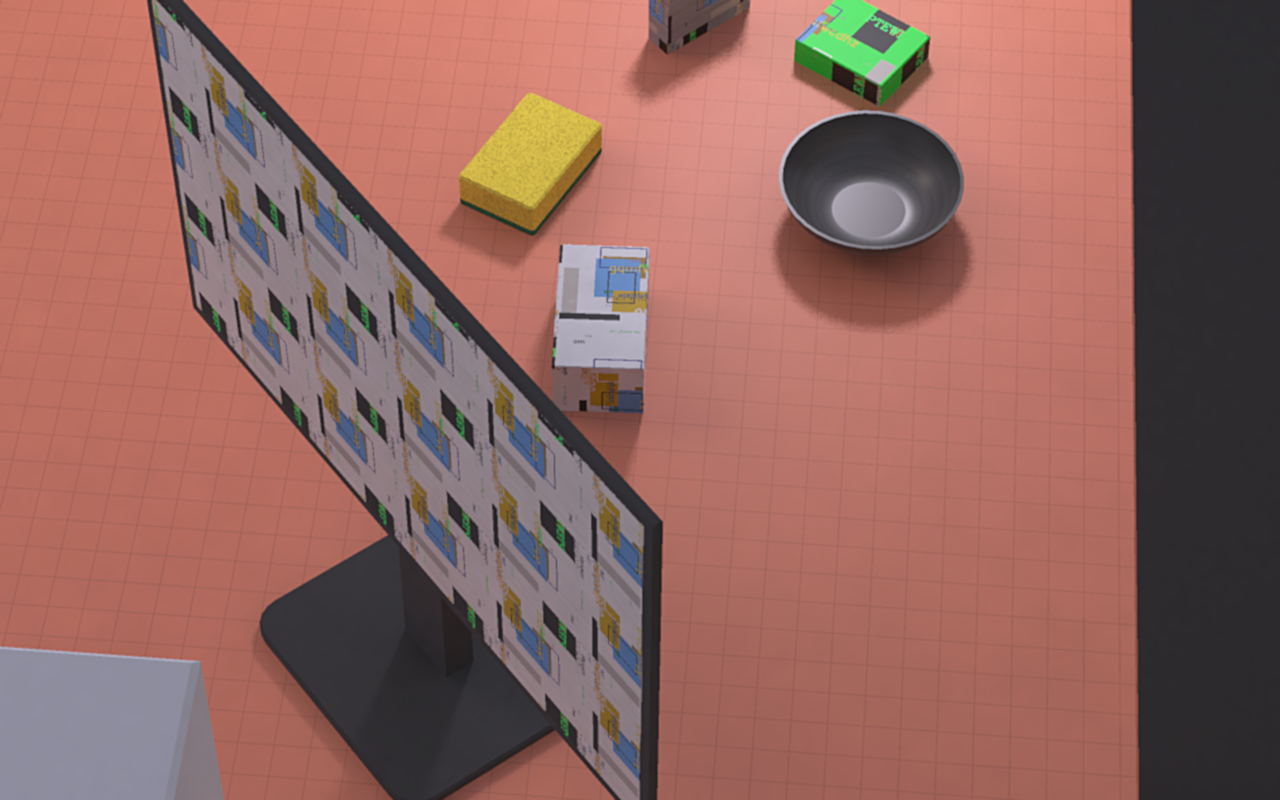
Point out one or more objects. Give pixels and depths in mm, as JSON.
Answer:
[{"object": "sponge", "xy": [530, 164], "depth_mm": 2859}, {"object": "bowl", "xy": [871, 182], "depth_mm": 2891}]

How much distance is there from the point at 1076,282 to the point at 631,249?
0.374 m

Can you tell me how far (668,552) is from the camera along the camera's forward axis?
265.7 cm

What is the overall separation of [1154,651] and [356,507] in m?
1.212

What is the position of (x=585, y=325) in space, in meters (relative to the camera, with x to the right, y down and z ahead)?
(-0.043, -0.059, 2.723)

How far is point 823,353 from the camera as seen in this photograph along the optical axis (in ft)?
9.123

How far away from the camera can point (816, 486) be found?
8.849 ft

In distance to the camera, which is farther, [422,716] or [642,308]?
[642,308]

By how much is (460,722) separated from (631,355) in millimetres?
342

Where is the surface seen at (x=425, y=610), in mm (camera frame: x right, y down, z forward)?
(-159, 156, 2534)

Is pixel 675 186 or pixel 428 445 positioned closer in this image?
pixel 428 445

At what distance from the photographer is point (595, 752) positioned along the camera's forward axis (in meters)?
2.336

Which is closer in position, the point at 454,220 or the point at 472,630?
the point at 472,630

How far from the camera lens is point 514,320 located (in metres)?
2.800

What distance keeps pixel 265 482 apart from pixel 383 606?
0.160 m

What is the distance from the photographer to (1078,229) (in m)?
2.865

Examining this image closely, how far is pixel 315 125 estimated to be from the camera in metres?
2.933

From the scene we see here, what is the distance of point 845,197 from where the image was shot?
113.40 inches
